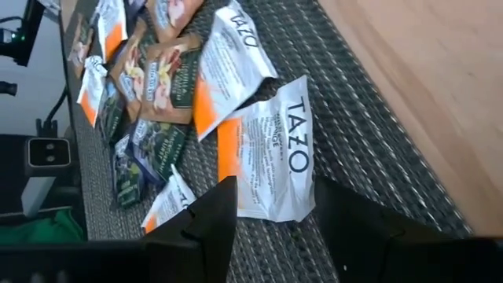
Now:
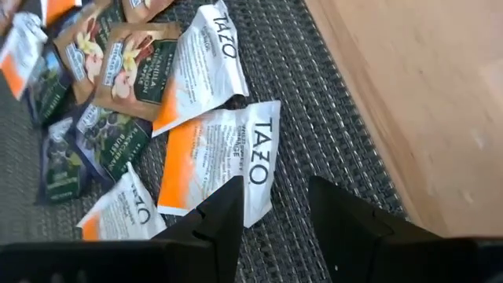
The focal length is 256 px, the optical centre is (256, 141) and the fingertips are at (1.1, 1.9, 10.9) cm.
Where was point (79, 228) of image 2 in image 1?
[143, 228]
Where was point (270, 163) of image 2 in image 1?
[309, 147]
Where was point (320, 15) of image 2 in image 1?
out of view
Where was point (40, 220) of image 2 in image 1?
[117, 224]
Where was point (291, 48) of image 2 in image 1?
[297, 30]
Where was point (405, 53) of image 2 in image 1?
out of view
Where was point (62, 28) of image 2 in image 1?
[116, 61]
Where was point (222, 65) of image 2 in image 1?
[247, 56]
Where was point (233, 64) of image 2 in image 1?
[257, 52]
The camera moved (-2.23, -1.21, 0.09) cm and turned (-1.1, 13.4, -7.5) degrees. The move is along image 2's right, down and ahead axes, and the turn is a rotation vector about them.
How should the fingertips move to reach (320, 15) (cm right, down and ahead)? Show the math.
In image 1: out of view, so can't triangulate
Estimated depth: about 14.0 cm
Right of the camera = (x - centre x) * depth / focal length = (320 - 256) * 14.0 / 256 = 3.5 cm
Down from the camera = (y - centre y) * depth / focal length = (15 - 141) * 14.0 / 256 = -6.9 cm
From the fingertips = (right, down, depth) - fingertips = (3.5, -6.9, 14.0) - (1.1, 1.9, 10.9) = (2.4, -8.8, 3.1) cm
Is that point where the fingertips would close? no
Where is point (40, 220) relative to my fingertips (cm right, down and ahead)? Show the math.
In image 1: (117, 224)
Lens distortion: small
Corrected for the turn = (117, 224) rotated by (1.1, -13.4, 7.5) degrees = (16, 207)
Parallax in x = 16 - 40 = -24 px
Pixels from centre = 16 - 256 = -240 px
Depth = (focal length * move right - pixels from centre * move ahead) / parallax = (256 * (-2.23) - (-240) * 0.09) / (-24) = (-570.88 - (-21.6)) / (-24) = -549.28 / (-24) = 22.9 cm
Right of the camera: about -19.6 cm
Down from the camera: about 7.1 cm
From the fingertips = (right, down, depth) - fingertips = (-19.6, 7.1, 22.9) - (1.1, 1.9, 10.9) = (-20.7, 5.2, 12.0) cm
Is that point where the fingertips would close? no
